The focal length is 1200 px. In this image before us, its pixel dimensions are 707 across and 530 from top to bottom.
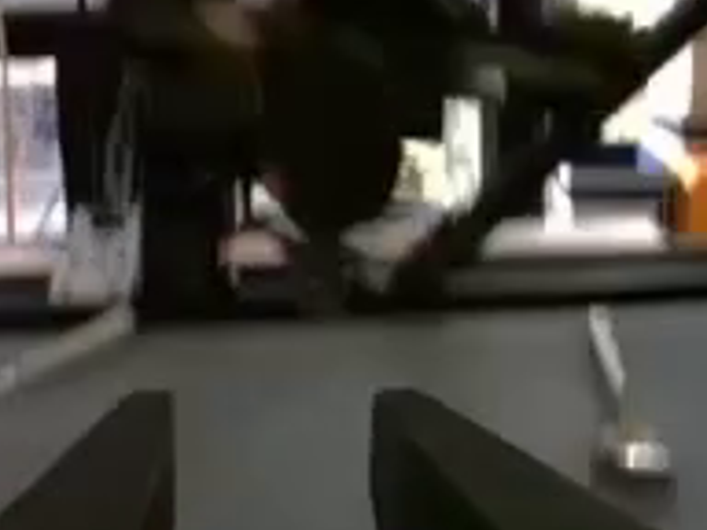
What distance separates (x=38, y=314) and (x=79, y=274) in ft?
0.158

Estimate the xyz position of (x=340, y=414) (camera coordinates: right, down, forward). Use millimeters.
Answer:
(-9, 74, 604)

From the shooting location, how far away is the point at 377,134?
38.3cm

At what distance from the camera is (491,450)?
0.095 meters

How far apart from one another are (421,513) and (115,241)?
72.5 centimetres

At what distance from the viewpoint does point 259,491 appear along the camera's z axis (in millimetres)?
531

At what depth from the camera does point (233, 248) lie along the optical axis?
73.8 centimetres

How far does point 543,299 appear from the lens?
745 millimetres

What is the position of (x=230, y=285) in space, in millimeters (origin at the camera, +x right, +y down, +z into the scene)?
(-77, 12, 720)

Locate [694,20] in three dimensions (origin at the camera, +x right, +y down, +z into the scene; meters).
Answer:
(0.190, -0.141, 0.718)

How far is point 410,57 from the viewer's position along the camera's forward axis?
1.261ft

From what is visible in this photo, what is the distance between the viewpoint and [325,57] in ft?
1.250

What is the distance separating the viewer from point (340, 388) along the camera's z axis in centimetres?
63.2

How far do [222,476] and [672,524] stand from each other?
0.190 meters

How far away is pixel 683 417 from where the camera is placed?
61.3 centimetres
